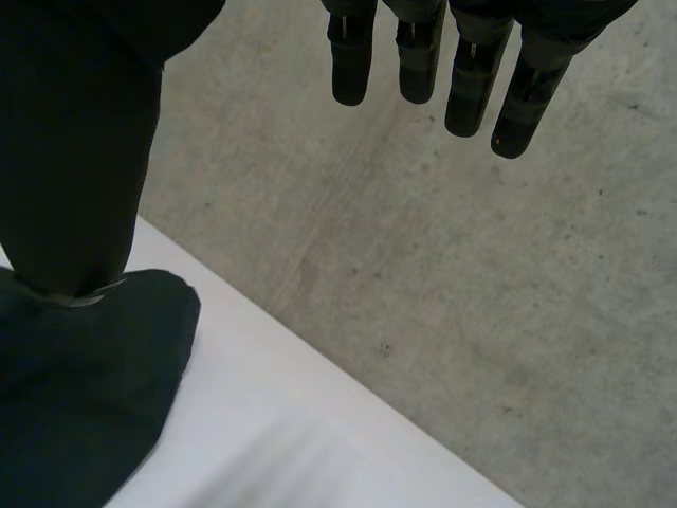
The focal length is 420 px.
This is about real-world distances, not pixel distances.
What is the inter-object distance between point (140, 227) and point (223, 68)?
0.338 metres

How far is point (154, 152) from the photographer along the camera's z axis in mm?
831

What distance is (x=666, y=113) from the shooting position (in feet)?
1.822

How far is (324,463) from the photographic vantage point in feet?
1.480

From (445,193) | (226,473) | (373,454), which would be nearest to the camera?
(226,473)

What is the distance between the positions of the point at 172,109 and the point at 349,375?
60.5 centimetres

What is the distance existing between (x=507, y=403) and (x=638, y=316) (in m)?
0.218

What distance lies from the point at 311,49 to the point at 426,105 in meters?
0.229

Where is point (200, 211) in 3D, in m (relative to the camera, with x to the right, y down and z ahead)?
(-0.256, -0.075, 0.795)

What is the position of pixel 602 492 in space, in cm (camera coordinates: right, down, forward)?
(37.8, 34.2, 58.4)

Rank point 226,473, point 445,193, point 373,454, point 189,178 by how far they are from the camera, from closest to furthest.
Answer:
point 226,473 → point 373,454 → point 445,193 → point 189,178

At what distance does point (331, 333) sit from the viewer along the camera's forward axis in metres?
0.712

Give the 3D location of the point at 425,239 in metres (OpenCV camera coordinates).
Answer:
(0.144, -0.017, 0.660)

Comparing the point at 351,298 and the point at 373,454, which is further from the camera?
the point at 351,298

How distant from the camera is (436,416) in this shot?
0.657 metres

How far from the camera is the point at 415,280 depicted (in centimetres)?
66.6

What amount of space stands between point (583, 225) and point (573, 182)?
0.208 ft

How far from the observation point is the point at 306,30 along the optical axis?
0.722 meters

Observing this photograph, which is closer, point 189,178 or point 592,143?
point 592,143

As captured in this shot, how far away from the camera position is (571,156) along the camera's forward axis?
0.593 meters

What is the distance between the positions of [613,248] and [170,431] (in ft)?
1.962

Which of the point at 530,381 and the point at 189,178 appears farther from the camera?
the point at 189,178

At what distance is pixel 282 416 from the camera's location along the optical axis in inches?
19.22
